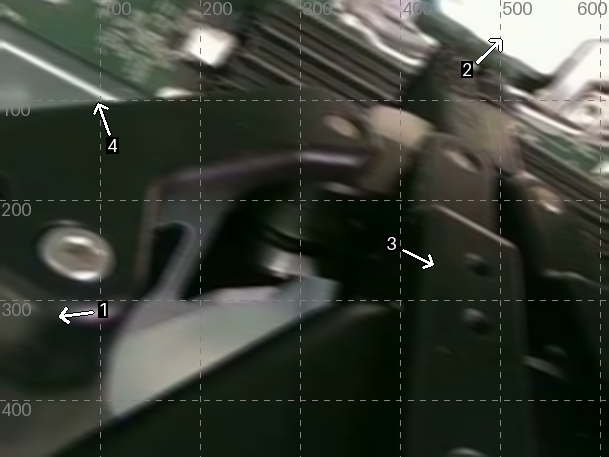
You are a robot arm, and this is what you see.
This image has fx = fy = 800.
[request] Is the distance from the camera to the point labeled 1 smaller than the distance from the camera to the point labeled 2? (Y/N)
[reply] Y
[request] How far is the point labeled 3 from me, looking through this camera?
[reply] around 8.9cm
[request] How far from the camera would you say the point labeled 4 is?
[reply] around 9.2cm
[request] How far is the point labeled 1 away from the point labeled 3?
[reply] around 4.0cm
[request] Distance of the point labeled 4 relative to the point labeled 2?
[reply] around 12.5cm
